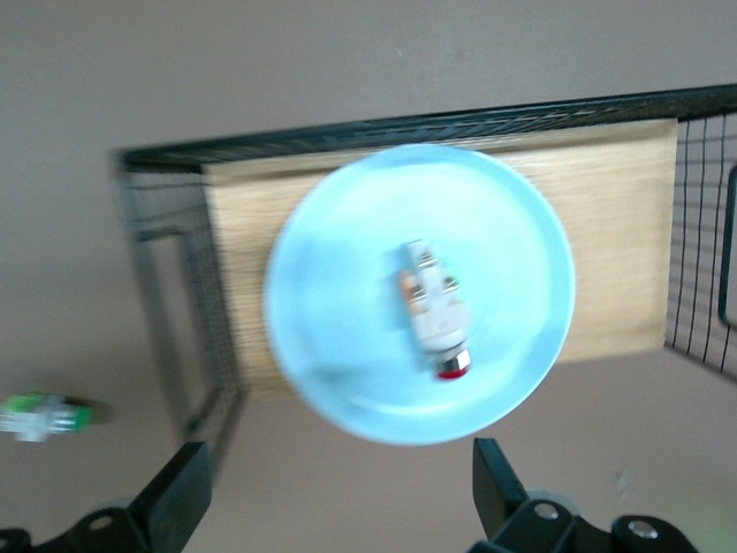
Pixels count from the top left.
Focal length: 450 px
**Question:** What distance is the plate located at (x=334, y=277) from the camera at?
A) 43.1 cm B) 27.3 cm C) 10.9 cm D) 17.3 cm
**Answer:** B

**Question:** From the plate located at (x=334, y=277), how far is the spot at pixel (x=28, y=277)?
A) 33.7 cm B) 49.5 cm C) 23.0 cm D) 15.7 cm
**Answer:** A

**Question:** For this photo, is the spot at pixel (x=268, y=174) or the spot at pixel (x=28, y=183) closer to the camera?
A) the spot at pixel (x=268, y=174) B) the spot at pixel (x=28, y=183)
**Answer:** A

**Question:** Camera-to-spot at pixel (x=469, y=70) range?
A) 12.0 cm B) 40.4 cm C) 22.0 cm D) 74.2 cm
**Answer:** B

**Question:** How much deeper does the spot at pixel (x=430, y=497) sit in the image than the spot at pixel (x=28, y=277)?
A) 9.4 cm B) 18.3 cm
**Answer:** A

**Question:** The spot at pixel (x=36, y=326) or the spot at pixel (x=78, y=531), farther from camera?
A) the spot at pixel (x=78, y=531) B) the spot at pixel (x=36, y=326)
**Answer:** B

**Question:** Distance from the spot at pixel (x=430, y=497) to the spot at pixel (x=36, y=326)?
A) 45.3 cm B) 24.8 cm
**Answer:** A

